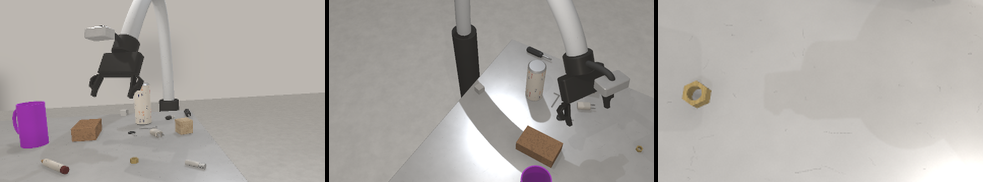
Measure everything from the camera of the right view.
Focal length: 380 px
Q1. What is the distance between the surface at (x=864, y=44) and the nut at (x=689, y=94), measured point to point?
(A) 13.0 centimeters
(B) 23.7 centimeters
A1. A

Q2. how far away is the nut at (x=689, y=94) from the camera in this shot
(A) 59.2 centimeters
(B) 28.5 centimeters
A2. B

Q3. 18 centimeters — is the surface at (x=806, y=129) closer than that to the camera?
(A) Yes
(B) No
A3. B

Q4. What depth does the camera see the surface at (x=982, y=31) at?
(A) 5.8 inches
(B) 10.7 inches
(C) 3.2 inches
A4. B

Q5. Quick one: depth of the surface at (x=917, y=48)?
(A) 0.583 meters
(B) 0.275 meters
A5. B

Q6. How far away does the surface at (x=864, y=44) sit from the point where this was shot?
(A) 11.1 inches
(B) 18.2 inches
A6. A

